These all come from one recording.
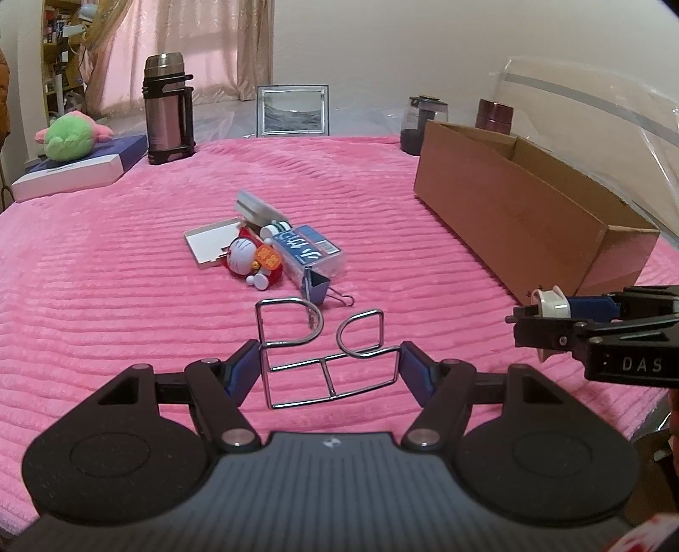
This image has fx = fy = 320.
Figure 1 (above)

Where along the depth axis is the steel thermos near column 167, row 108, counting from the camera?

Somewhere near 62 centimetres.

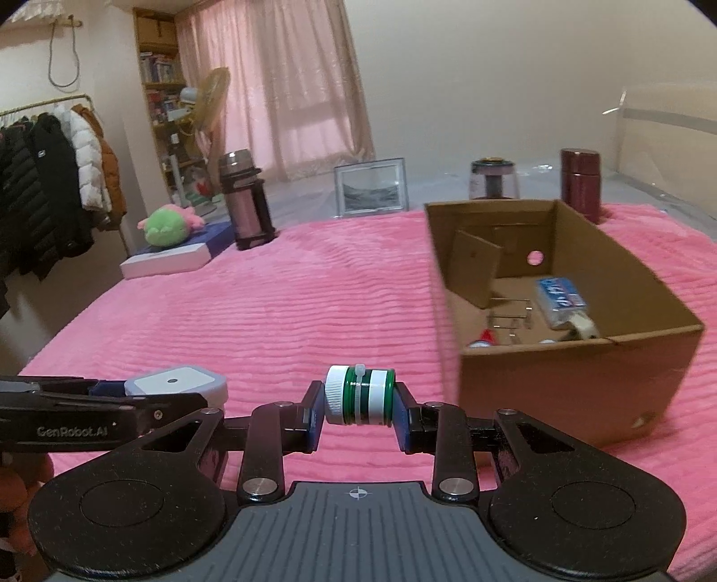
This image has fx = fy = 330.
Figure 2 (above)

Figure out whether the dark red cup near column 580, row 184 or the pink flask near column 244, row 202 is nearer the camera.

The dark red cup is in front.

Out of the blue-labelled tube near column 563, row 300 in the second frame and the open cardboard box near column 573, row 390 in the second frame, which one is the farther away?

My answer is the blue-labelled tube.

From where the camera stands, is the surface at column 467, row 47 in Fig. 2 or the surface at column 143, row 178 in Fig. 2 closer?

The surface at column 467, row 47 in Fig. 2 is nearer.

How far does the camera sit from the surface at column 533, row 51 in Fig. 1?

Roughly 112 centimetres.

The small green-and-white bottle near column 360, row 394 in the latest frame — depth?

It's 14 centimetres away.

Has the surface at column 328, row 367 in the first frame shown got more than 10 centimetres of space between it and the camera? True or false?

true

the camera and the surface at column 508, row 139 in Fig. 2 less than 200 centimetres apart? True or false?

true

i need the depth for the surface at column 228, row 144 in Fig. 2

About 215 centimetres from the camera.

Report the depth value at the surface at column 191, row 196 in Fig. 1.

50 centimetres from the camera.

